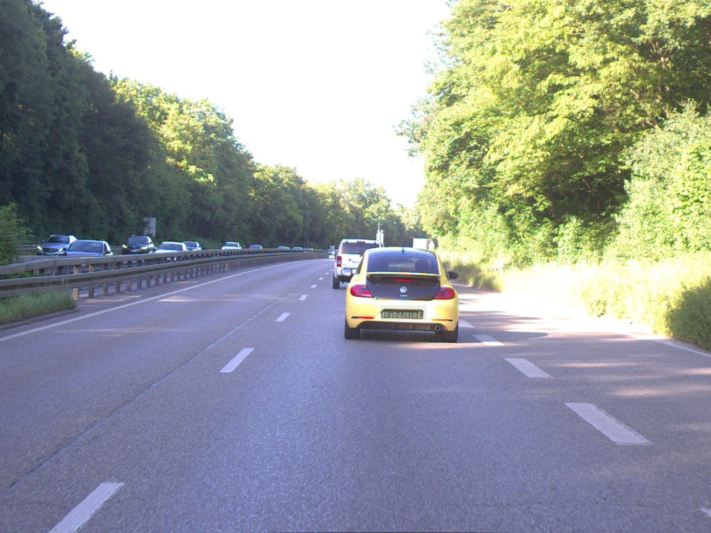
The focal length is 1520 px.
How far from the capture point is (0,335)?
872 inches

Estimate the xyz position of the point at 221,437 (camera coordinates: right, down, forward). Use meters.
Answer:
(-1.03, 1.31, 11.74)

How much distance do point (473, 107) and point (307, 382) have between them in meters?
46.4

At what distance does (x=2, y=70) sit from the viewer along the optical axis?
74345mm

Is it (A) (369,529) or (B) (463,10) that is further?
(B) (463,10)

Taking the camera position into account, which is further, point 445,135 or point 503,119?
point 445,135

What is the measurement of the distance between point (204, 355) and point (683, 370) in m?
6.09

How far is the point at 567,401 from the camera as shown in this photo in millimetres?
14827

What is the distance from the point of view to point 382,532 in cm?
805

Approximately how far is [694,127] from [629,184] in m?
14.3

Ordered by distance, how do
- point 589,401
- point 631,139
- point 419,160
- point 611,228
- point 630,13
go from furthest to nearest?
1. point 419,160
2. point 611,228
3. point 631,139
4. point 630,13
5. point 589,401

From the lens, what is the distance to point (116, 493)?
9.15 meters

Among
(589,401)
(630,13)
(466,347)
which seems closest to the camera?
(589,401)

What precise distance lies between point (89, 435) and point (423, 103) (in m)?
64.6

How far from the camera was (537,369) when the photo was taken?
18546 millimetres

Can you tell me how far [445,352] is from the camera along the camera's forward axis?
2139 cm

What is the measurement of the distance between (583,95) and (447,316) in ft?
101

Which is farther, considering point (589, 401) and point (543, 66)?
point (543, 66)

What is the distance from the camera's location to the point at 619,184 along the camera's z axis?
218 ft

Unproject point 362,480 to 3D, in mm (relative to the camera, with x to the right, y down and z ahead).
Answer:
(48, 1362, 9757)

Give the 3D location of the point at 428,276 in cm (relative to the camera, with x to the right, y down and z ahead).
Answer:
(108, 15, 2264)

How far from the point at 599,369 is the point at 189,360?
5.06m

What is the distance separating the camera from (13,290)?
25.5 meters
